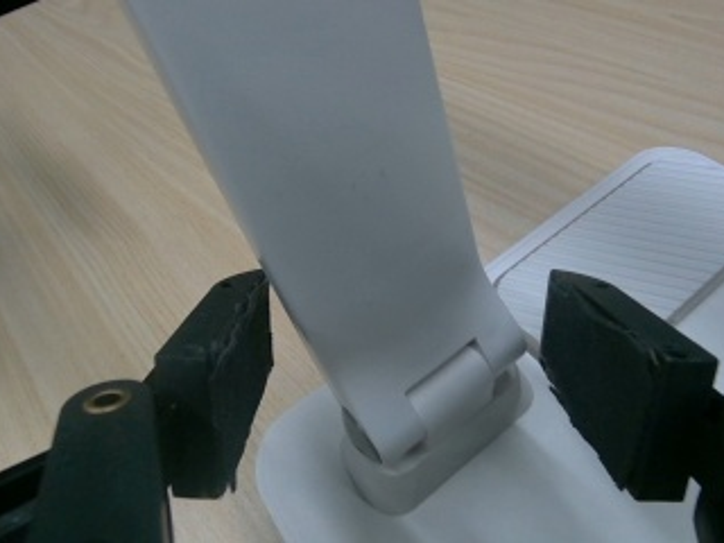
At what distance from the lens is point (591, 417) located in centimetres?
7.9

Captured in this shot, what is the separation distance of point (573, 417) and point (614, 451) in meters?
0.01

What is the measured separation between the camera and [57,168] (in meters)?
0.23

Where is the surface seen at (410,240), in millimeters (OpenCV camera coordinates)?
(8, -5, 83)

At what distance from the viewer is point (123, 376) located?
6.23 inches

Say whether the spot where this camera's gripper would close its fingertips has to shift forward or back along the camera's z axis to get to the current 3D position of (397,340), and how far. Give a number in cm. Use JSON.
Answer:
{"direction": "back", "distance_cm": 2.3}

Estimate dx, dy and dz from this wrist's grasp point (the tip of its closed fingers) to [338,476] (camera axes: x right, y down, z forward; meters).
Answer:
(-0.015, 0.041, 0.002)

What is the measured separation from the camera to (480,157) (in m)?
0.20

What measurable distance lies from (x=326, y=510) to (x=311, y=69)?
92mm

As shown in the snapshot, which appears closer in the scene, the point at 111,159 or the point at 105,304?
the point at 105,304

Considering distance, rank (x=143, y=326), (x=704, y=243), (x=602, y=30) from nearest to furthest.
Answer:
1. (x=704, y=243)
2. (x=143, y=326)
3. (x=602, y=30)

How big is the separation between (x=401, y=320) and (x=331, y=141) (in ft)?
0.11

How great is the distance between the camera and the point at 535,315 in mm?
127

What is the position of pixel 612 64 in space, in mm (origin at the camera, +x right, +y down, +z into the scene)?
(116, -96, 226)

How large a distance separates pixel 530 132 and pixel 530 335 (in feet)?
0.37

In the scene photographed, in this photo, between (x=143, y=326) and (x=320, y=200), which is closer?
(x=320, y=200)

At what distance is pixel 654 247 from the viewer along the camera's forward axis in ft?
0.44

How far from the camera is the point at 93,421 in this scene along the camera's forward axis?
0.06m

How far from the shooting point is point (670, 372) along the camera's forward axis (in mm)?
64

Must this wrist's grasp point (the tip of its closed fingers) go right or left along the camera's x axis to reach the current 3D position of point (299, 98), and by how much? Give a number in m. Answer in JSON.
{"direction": "left", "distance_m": 0.018}

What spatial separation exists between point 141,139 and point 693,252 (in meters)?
0.23

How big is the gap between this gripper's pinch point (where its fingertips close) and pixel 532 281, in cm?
4.3

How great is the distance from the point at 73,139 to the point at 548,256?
236mm

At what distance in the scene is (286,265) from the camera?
0.08 m

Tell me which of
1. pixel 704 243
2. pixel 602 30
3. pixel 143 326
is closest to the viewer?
pixel 704 243

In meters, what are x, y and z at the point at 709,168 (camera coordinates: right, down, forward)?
(0.107, -0.032, 0.149)

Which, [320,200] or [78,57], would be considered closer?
[320,200]
